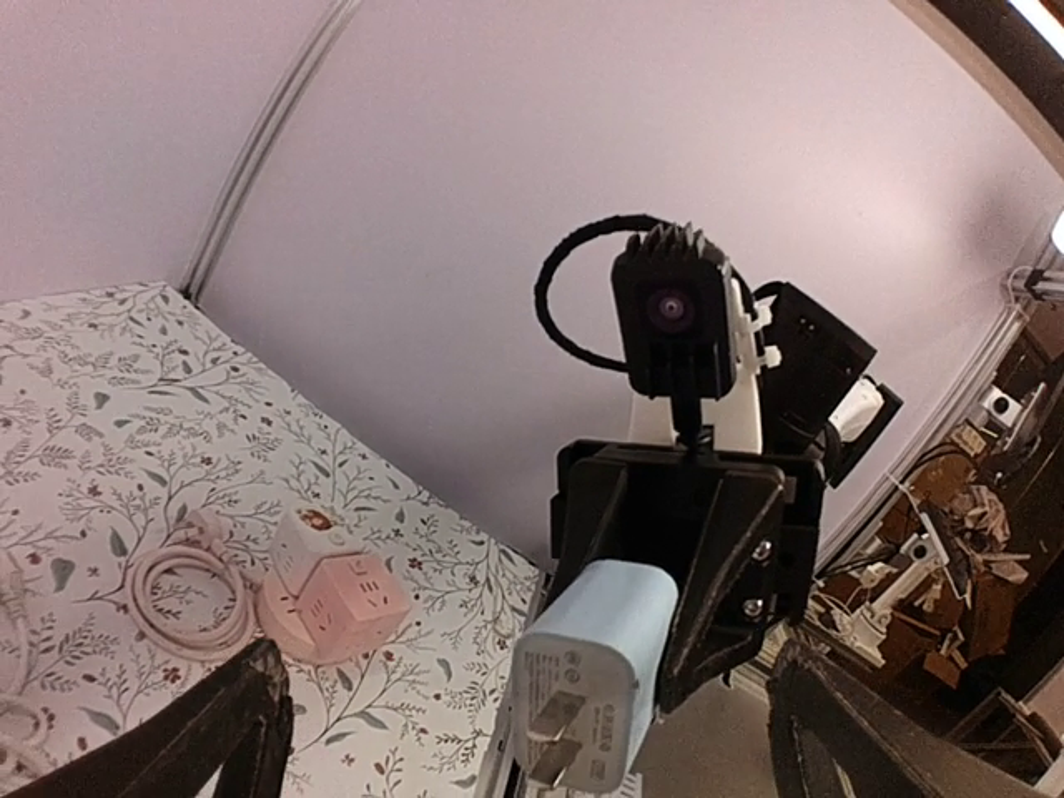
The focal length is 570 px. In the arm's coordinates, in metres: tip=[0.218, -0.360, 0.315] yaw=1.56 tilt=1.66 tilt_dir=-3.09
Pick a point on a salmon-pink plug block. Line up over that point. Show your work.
Salmon-pink plug block: at (353, 605)
Spot straight below the gripper: below the picture
Error right in the picture ≈ -0.001 m
Error up in the picture ≈ 0.235 m
Picture right, in the arm's axes = (cos(yaw), sin(yaw)) = (cos(1.56), sin(1.56)) = (0.011, 1.000)
Picture up, in the arm's axes = (-sin(yaw), cos(yaw)) = (-1.000, 0.011)
Move = error right · picture right + error up · picture up = -0.001 · (0.011, 1.000) + 0.235 · (-1.000, 0.011) = (-0.235, 0.002) m
Goal = tip + move = (0.218, -0.360) + (-0.235, 0.002) = (-0.017, -0.358) m
Length of the move = √((-0.235)² + 0.002²) = 0.235 m
Lined up to begin with (within 0.02 m)? 0.235 ≥ 0.02, so no
